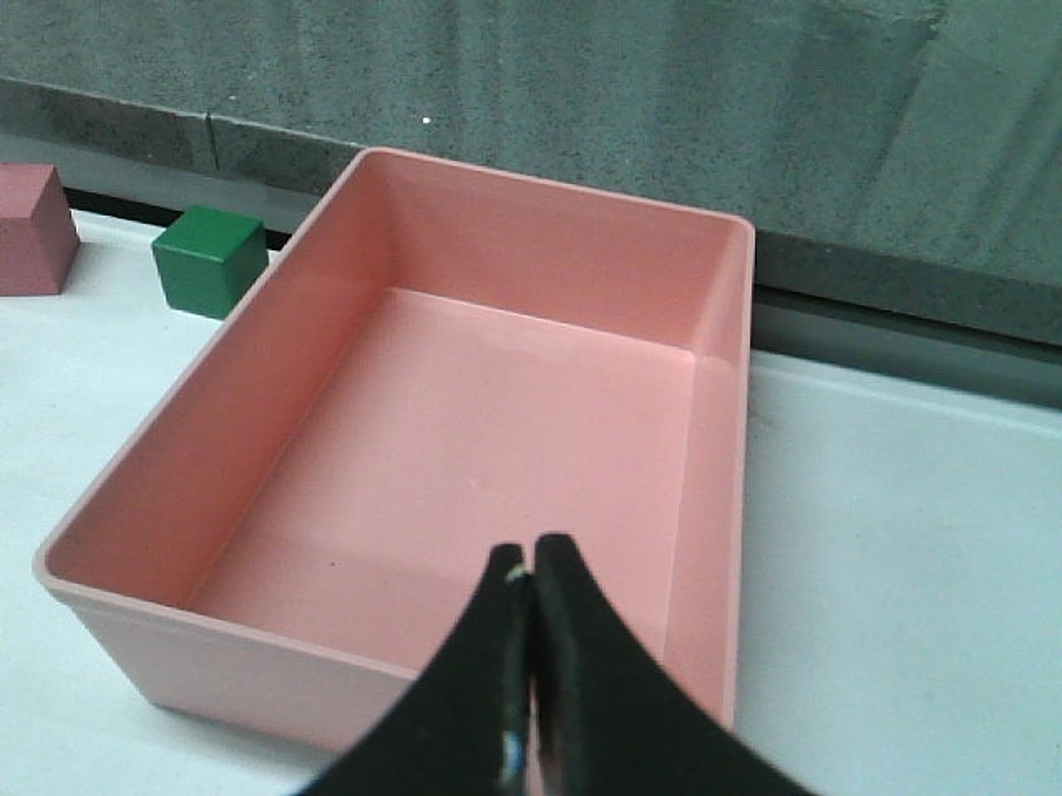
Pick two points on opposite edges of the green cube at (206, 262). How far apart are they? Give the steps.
Real size ≈ 6.7 cm
Edge pixels: (195, 313), (219, 211)
Size in the image = sqrt((219 - 195)^2 + (313 - 211)^2) = 105 px
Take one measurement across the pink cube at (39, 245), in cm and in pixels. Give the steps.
Real size ≈ 8.2 cm
Edge pixels: (39, 165), (39, 294)
Size in the image = 294 - 165 = 129 px
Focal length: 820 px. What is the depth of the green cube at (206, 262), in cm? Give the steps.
Depth = focal length * real size / size in the image = 820 * 6.7 / 105 = 52.3 cm
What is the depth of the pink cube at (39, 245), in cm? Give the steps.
Depth = focal length * real size / size in the image = 820 * 8.2 / 129 = 52.1 cm
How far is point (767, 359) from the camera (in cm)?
55.3
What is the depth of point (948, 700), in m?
0.386
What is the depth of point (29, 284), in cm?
52.4
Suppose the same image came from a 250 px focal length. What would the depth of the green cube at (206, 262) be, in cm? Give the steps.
Depth = focal length * real size / size in the image = 250 * 6.7 / 105 = 16.0 cm
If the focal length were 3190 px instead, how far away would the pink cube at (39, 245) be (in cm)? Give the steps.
Depth = focal length * real size / size in the image = 3190 * 8.2 / 129 = 202.8 cm
